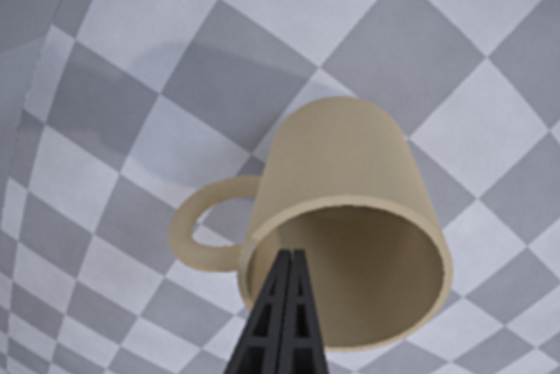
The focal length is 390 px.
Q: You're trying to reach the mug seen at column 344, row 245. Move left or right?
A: Right
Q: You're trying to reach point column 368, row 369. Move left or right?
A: Right
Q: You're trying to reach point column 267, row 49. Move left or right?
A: Left
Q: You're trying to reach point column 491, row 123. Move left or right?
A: Right
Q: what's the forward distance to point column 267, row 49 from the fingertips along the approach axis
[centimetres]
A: 8.4 centimetres
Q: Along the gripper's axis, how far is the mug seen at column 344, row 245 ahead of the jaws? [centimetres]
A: 5.5 centimetres
